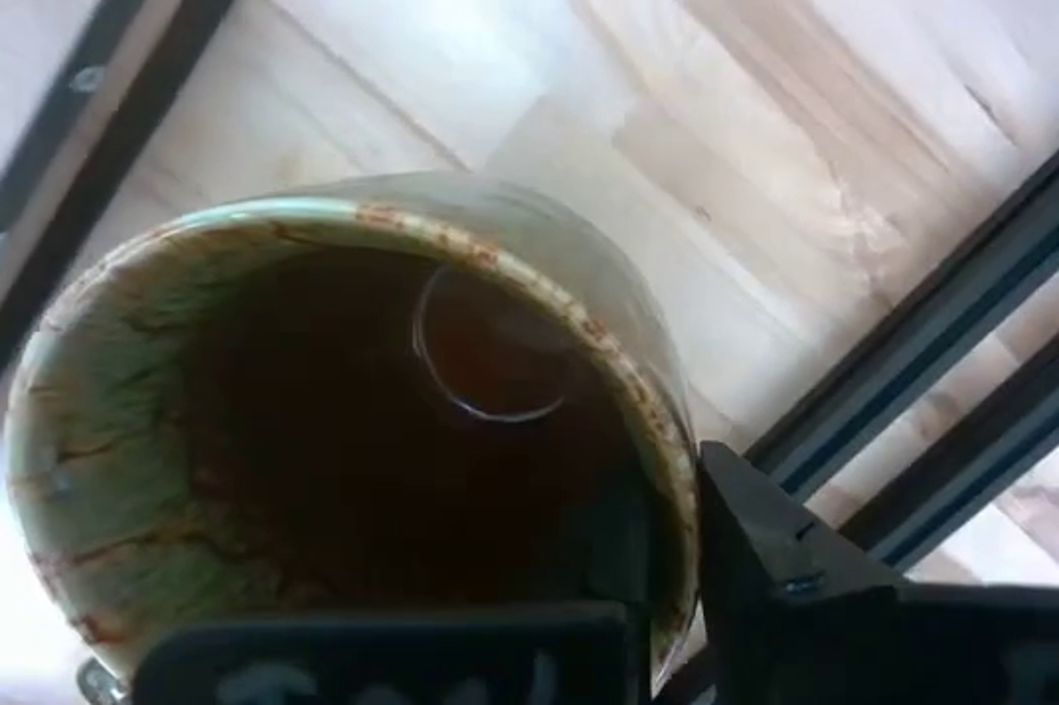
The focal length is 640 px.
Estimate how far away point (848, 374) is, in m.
0.230
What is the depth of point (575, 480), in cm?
17.9
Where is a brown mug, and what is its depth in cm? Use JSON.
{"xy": [344, 384], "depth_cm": 16.3}
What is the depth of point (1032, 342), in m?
0.236
